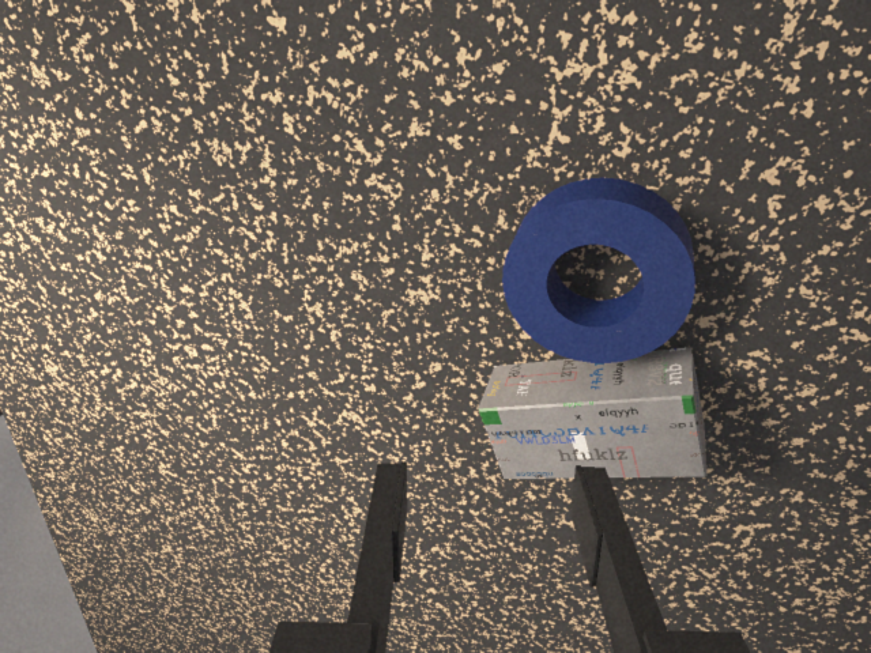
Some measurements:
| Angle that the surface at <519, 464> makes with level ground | 0° |
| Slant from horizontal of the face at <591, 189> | 90° |
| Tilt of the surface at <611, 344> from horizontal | 0° |
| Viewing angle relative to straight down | 38° |
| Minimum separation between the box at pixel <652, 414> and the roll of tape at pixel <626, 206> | 0.4 inches |
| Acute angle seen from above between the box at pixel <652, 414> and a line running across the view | 20° |
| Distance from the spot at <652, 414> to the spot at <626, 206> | 2.9 inches |
